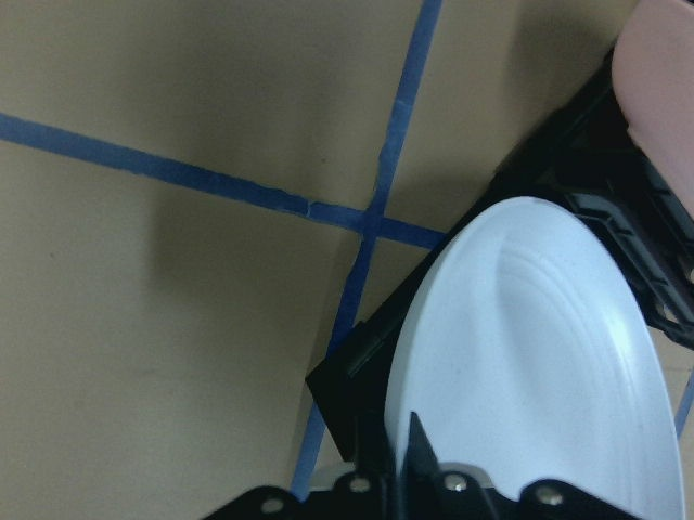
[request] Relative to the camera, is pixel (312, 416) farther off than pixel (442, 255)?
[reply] Yep.
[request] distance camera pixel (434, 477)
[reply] 114 mm.
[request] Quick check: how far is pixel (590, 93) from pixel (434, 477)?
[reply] 211 mm.
